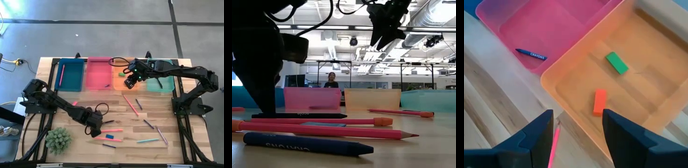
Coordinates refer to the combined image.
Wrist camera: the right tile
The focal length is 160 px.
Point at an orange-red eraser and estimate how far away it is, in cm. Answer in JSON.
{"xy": [600, 101], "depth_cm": 30.1}
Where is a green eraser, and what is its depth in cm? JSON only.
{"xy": [616, 63], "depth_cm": 31.3}
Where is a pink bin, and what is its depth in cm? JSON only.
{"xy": [551, 24], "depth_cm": 35.7}
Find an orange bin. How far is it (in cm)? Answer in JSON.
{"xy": [661, 98], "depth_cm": 29.7}
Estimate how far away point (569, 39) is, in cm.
34.4
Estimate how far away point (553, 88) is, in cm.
32.4
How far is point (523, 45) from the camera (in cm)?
35.5
